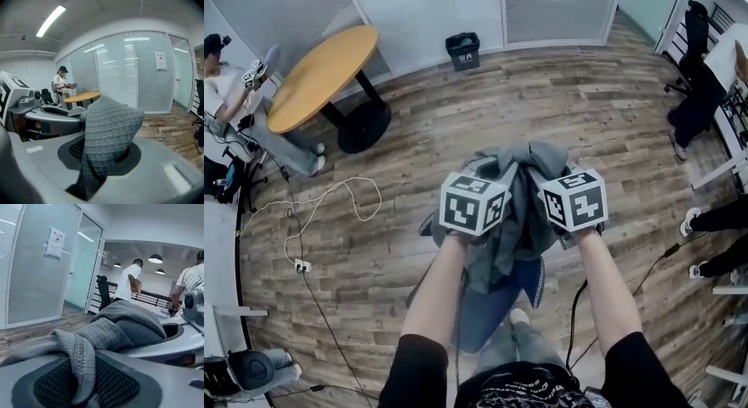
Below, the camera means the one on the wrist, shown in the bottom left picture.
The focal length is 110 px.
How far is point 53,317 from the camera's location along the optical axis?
2.165 meters

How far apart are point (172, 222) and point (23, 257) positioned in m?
3.066

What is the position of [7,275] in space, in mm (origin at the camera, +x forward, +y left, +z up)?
(1153, 1244, 401)

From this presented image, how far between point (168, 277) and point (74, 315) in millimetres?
3544

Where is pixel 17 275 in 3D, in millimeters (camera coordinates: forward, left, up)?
(1273, 1174, 424)

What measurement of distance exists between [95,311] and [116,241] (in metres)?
2.014

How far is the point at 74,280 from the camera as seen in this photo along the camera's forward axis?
8.842 ft

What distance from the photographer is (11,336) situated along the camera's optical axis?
124.0 cm

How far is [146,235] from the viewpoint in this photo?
2368 millimetres

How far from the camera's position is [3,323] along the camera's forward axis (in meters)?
1.296

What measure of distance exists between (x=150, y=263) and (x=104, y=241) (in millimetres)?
2264

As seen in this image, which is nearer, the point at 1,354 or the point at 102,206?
the point at 1,354

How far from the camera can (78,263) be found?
2498mm

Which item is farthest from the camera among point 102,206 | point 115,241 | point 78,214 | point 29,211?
point 115,241

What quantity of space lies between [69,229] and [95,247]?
3.309 feet

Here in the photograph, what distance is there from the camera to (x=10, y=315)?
1369mm

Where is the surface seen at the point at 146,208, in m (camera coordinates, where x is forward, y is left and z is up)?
(2.214, -1.190, 2.336)

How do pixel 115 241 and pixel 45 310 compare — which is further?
pixel 115 241

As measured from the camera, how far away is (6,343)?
1.101 m

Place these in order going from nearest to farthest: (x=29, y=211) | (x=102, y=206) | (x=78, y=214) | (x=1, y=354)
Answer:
(x=1, y=354), (x=29, y=211), (x=78, y=214), (x=102, y=206)

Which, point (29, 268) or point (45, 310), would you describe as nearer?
point (29, 268)

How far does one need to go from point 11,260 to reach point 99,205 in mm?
2389

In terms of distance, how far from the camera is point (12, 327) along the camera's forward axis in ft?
4.684
